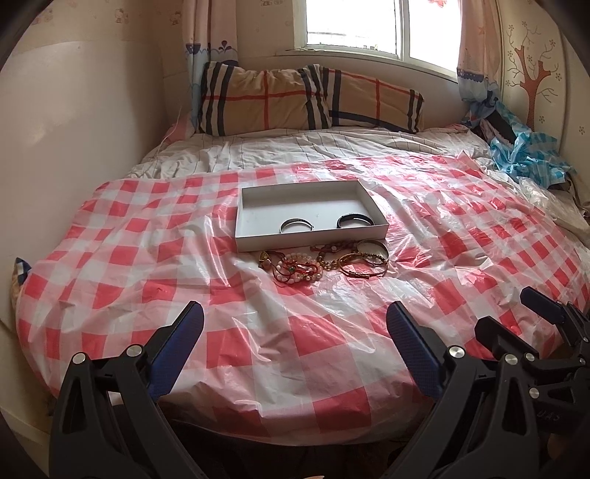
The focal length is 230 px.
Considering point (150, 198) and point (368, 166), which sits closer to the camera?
point (150, 198)

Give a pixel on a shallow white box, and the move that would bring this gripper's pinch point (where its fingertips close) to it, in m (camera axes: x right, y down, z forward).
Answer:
[254,243], offset (-0.067, -0.029, 0.265)

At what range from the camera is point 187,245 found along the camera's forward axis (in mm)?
391

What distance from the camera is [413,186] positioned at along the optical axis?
57.2cm

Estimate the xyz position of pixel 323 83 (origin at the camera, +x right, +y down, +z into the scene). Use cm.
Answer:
(15.0, -77.7, 92.3)

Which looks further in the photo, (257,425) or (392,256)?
(392,256)

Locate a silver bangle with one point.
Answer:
(297, 225)

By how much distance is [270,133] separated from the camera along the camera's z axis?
0.951m

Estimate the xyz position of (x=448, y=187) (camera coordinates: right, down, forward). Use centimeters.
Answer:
(48.9, -16.6, 58.3)

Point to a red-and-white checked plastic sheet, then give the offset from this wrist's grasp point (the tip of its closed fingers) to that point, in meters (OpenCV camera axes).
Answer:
(332, 350), offset (0.043, 0.086, 0.097)

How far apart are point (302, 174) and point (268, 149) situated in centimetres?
27.9

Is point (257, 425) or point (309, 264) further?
point (309, 264)

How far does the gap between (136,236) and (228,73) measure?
876mm

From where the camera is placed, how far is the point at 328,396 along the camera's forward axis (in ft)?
0.632

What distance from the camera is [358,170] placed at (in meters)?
0.668

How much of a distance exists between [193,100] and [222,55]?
0.968 ft

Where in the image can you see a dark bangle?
(355, 221)

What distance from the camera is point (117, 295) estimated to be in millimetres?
288

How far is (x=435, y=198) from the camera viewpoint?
0.504 m

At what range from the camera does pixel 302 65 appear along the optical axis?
93.8 cm

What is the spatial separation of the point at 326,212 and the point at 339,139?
54.0 centimetres
